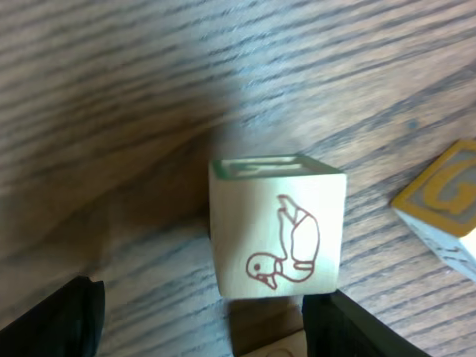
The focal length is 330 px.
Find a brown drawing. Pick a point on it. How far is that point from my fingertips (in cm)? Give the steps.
Where the fingertips would meet: at (188, 295), depth ~ 9.5 cm
Brown drawing: at (292, 265), depth ~ 7.8 cm
Forward = object depth - fingertip depth = 7.8 - 9.5 = -1.7 cm
Right of the fingertips ~ 2.5 cm
Down from the fingertips ~ -1.3 cm
Total distance = sqrt(forward**2 + right**2 + down**2) = sqrt((-1.7)**2 + 2.5**2 + (-1.3)**2) = 3.3 cm
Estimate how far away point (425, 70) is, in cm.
9.7
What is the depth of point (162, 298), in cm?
11.2
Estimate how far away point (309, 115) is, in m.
0.099
